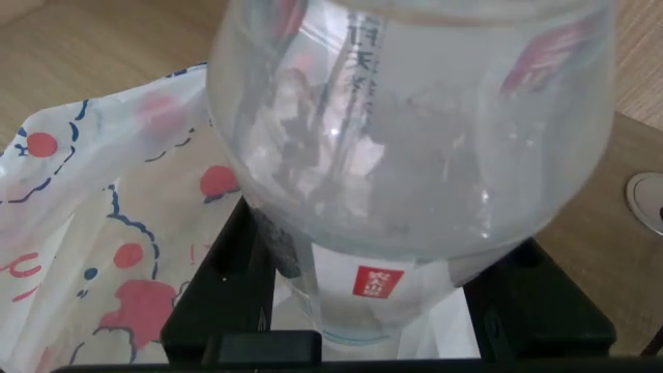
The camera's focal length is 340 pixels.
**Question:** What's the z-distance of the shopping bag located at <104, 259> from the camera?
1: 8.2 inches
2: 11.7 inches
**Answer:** 1

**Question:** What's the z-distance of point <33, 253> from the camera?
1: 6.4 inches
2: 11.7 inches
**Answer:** 1

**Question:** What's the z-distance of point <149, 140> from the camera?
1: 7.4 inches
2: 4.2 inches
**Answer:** 1

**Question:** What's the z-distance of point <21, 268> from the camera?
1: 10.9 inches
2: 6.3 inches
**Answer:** 2

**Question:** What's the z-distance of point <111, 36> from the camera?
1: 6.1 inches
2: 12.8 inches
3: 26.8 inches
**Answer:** 2

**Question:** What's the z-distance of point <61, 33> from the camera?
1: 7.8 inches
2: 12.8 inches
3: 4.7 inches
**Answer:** 2

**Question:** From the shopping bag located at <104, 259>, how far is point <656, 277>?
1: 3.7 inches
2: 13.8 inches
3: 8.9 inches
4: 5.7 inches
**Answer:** 2

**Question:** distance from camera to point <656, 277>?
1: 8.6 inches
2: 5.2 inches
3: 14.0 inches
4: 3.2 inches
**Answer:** 1

